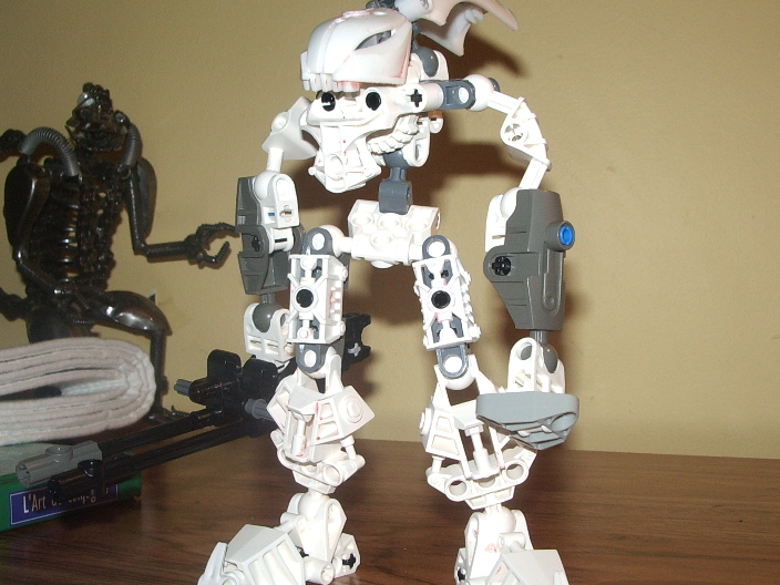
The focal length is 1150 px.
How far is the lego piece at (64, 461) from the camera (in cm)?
31.9
